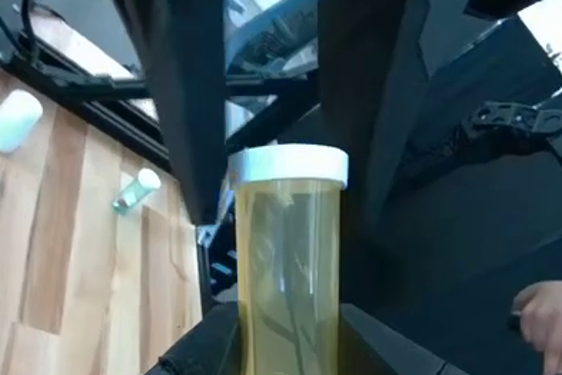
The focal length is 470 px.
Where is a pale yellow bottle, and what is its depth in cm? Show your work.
Location: (288, 178)
Edge pixels: (239, 302), (338, 302)
Apparent size = 338 - 239 = 99 px
True size ≈ 2.1 cm
Distance from the camera = focal length · true size / apparent size = 470 · 2.1 / 99 = 10.0 cm
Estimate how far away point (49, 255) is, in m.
0.447
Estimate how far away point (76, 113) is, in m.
0.582
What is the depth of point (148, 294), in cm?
52.3
